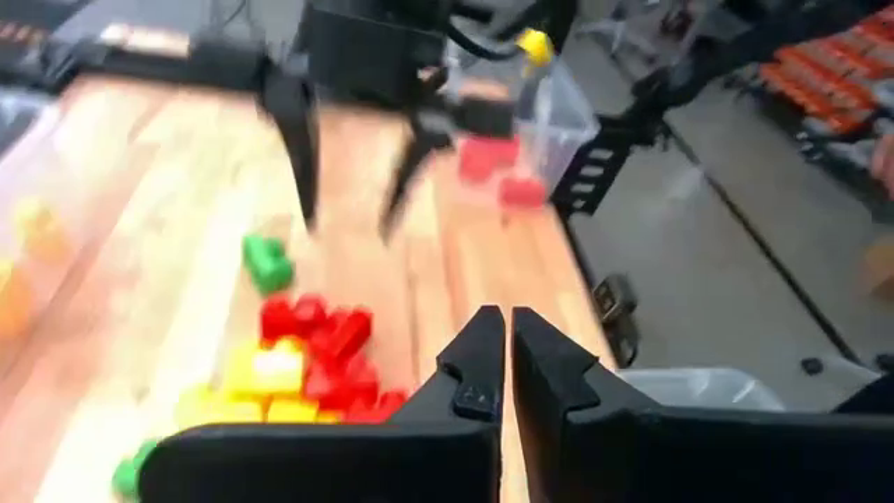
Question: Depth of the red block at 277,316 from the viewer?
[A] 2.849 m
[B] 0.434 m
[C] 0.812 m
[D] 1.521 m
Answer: B

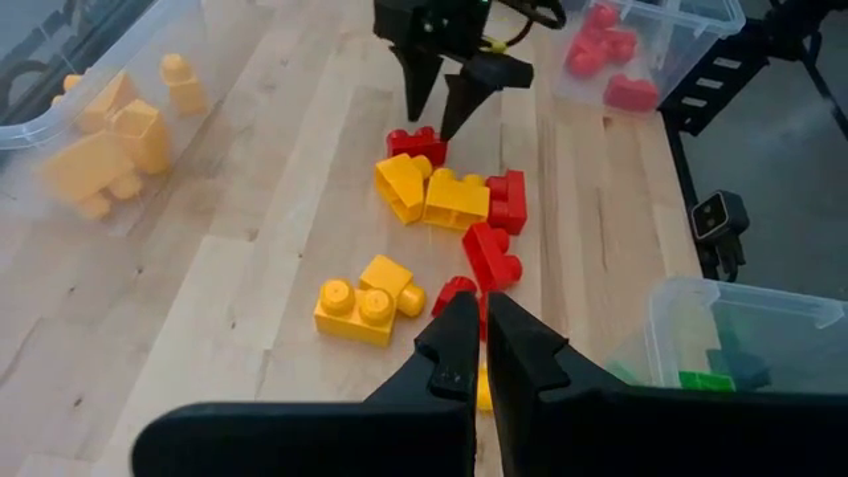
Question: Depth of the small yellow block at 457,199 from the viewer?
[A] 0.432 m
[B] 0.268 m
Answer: A

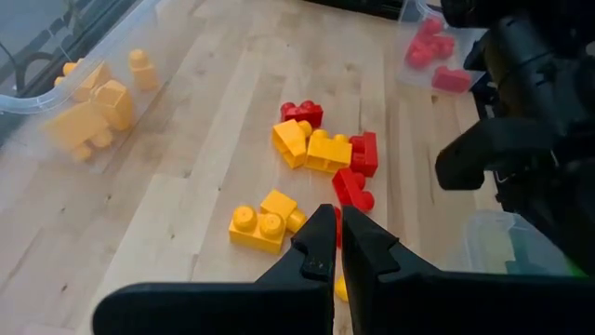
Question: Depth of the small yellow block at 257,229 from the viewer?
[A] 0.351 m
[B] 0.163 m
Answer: A

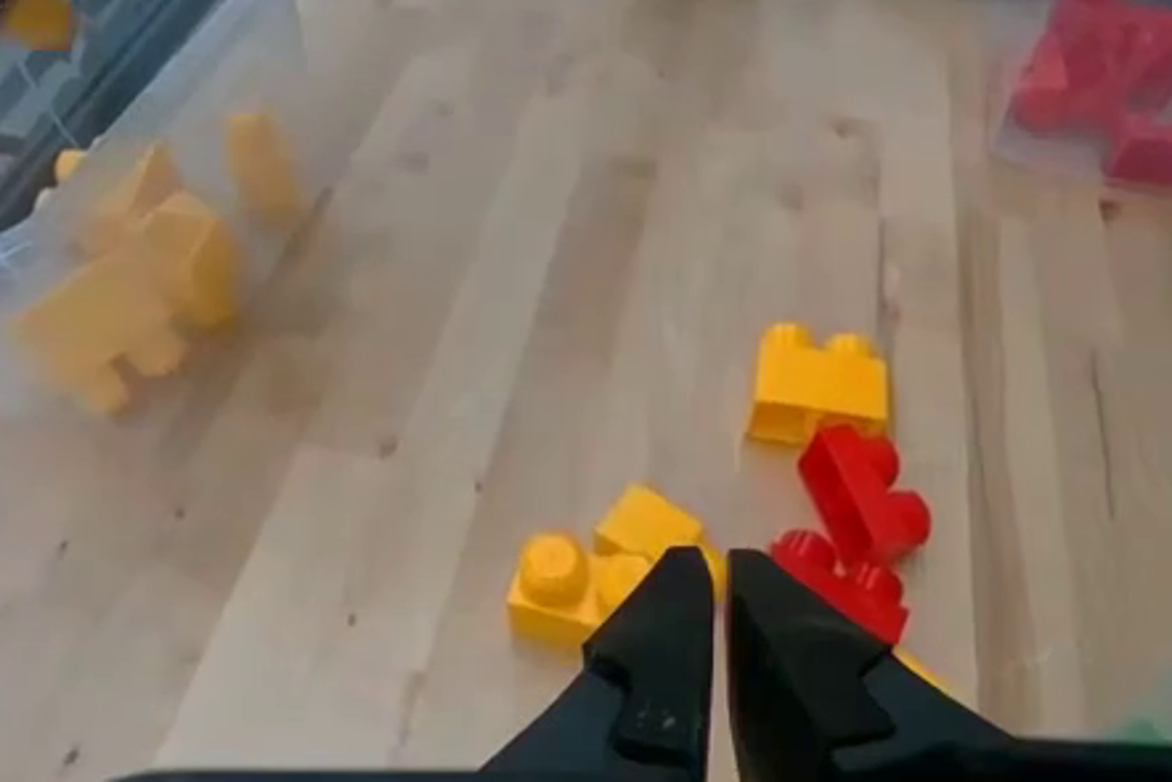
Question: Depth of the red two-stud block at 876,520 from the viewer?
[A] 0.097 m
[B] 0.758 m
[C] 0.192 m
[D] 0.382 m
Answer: D

